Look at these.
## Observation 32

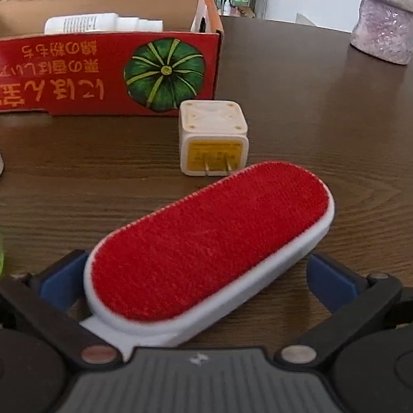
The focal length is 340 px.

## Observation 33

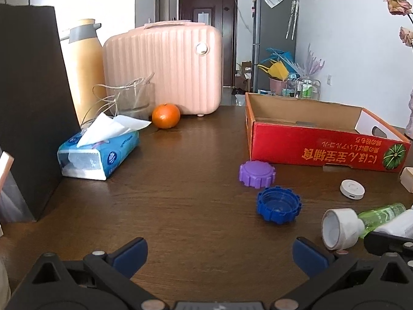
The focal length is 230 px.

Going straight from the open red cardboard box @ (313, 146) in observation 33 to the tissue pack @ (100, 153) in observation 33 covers 33.6 centimetres.
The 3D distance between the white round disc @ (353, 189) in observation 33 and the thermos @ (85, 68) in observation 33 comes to 67.3 centimetres.
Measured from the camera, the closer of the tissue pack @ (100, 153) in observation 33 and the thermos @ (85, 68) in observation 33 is the tissue pack.
